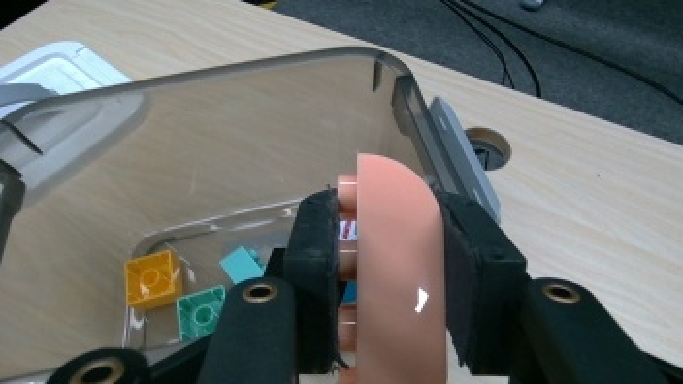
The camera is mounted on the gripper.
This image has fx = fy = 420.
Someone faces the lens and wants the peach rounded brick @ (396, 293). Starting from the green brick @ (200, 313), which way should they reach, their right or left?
left

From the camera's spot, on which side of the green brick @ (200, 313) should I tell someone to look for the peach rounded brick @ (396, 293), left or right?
right

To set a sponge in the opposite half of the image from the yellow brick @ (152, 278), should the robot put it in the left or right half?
right

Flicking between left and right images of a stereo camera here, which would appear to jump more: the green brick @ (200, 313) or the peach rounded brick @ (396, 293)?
the peach rounded brick

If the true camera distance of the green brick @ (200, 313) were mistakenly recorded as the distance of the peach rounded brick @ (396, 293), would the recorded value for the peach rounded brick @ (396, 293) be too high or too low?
too high

